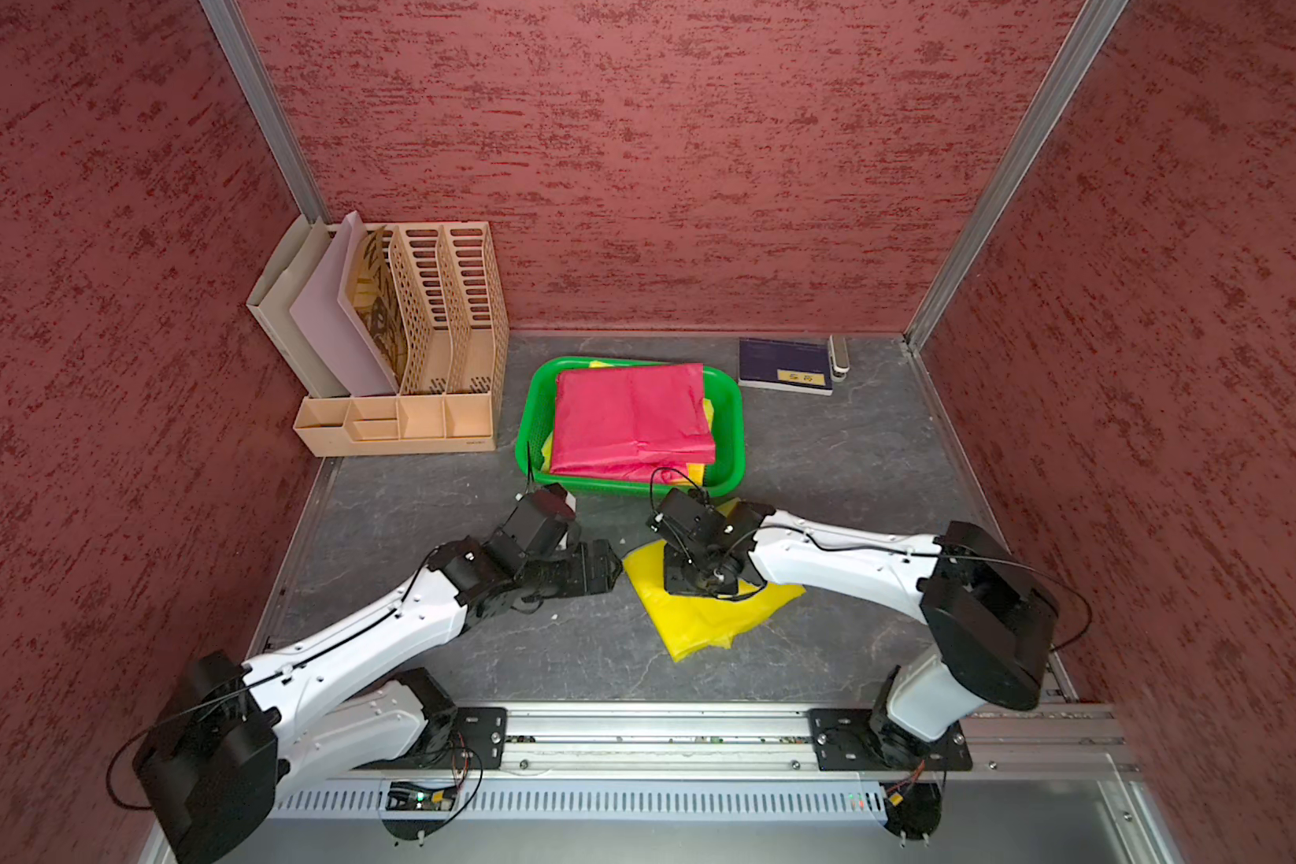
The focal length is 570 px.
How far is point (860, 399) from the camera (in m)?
1.130
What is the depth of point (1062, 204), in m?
0.871
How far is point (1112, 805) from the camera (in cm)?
72.0
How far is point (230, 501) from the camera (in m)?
0.823
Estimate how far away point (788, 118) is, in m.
0.903
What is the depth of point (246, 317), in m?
0.854
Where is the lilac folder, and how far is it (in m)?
(326, 314), 0.919 m
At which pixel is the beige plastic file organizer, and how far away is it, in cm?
(446, 401), 100.5 cm
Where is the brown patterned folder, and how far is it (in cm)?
(375, 293), 101.4 cm
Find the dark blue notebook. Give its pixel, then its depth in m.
(778, 366), 1.160 m
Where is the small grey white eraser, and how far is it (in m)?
(836, 372), 1.143 m
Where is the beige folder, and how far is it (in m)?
(271, 302), 0.855 m
